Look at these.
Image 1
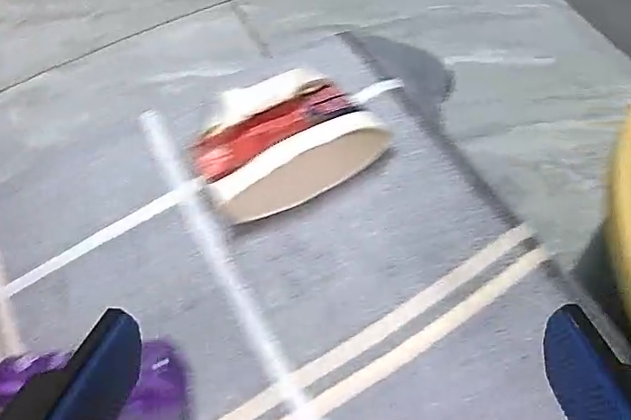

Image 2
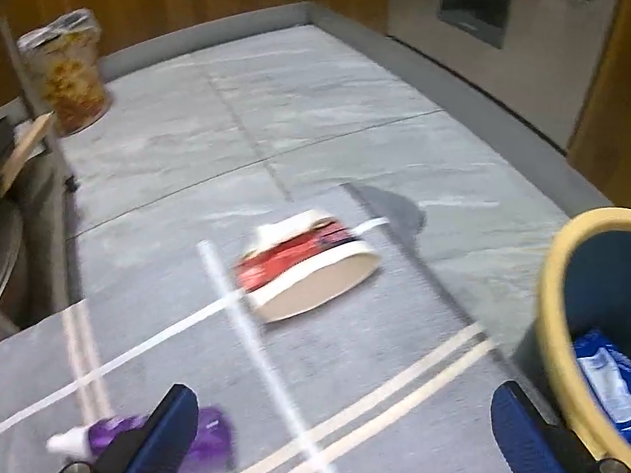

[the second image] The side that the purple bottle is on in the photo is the left.
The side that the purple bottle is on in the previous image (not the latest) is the left.
